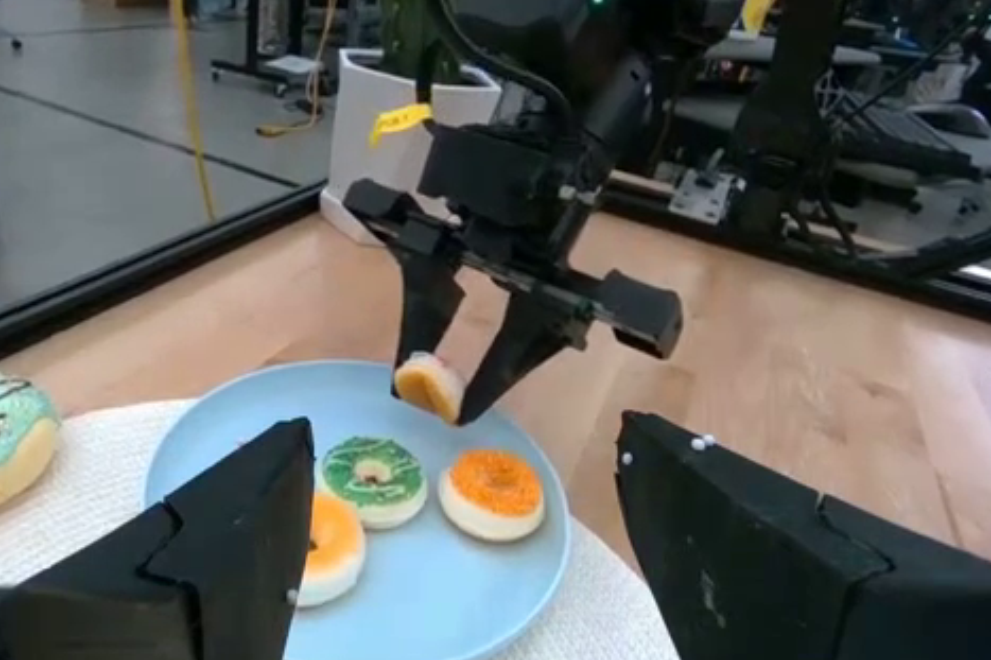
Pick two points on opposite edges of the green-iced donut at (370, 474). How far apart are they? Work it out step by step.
Physical size ≈ 4.9 cm
Edge pixels: (338, 446), (415, 512)
Apparent size = √((415 - 338)² + (512 - 446)²) = 101 px
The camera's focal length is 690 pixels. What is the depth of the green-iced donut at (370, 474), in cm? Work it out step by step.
Depth = focal length × physical size / apparent size = 690 × 4.9 / 101 = 33.5 cm
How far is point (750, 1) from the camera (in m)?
1.113
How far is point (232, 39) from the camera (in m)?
5.058
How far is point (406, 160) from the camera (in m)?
0.537
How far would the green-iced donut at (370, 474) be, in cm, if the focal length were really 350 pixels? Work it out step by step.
Depth = focal length × physical size / apparent size = 350 × 4.9 / 101 = 17.0 cm
